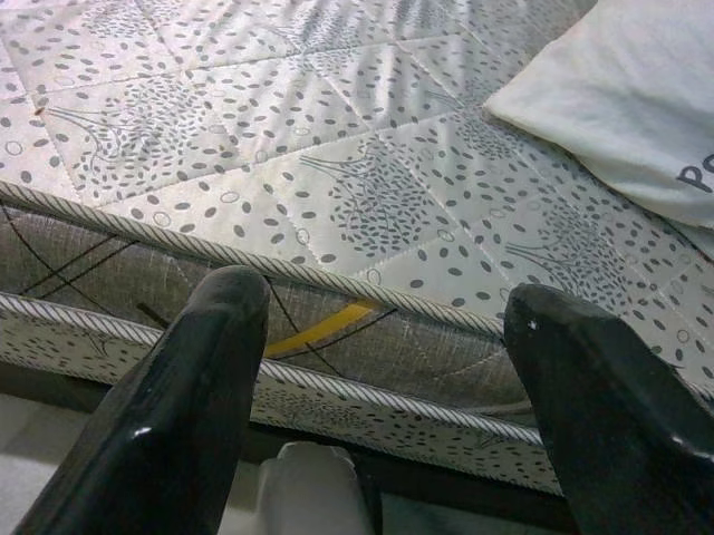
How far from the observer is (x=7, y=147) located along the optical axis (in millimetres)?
247

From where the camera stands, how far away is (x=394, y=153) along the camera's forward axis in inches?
12.38

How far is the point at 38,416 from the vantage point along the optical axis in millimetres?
527

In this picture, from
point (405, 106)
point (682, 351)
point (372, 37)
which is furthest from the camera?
point (372, 37)

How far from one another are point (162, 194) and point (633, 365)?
0.248m

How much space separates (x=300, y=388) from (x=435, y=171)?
0.562ft

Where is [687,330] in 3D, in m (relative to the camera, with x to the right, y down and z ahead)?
(0.205, 0.039, 0.288)

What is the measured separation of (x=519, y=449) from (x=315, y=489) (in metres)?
0.147

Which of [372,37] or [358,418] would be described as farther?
[372,37]

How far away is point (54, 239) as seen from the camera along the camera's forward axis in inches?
9.24

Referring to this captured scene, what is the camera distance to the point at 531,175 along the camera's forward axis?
33.6 cm

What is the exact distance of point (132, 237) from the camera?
237 mm

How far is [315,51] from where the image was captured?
0.363m

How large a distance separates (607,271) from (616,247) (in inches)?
1.07

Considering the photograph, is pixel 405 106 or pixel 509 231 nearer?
pixel 509 231

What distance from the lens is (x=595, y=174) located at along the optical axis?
13.64 inches

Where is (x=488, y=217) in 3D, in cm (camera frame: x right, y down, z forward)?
(8.2, -3.4, 29.9)

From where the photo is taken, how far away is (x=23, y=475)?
0.495m

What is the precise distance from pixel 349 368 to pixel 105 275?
0.474 feet

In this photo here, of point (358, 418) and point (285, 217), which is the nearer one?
point (285, 217)

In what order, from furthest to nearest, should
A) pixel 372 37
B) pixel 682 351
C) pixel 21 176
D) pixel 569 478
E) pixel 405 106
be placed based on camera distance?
pixel 372 37 > pixel 405 106 > pixel 682 351 > pixel 21 176 > pixel 569 478

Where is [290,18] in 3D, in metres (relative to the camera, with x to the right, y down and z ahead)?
(-0.062, -0.213, 0.382)

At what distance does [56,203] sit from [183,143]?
0.079 meters
